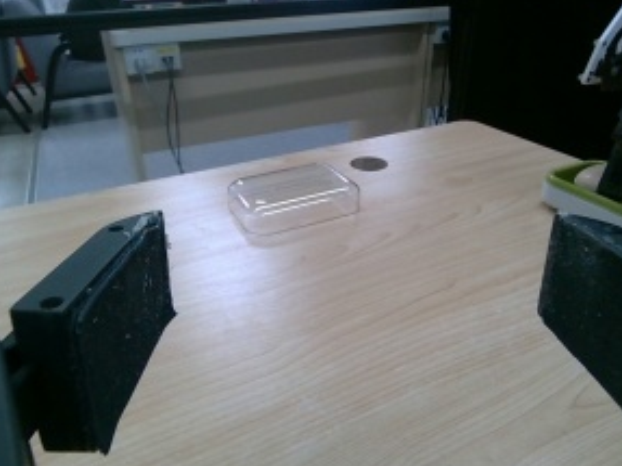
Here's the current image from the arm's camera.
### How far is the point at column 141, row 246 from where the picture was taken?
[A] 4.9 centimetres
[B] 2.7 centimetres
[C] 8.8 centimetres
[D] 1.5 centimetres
[C] 8.8 centimetres

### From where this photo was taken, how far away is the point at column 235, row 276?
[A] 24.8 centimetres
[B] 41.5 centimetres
[B] 41.5 centimetres

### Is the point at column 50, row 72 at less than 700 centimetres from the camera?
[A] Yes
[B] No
[A] Yes

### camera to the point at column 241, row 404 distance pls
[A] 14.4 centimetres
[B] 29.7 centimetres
[B] 29.7 centimetres

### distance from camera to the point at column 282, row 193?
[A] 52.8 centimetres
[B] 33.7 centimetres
[A] 52.8 centimetres

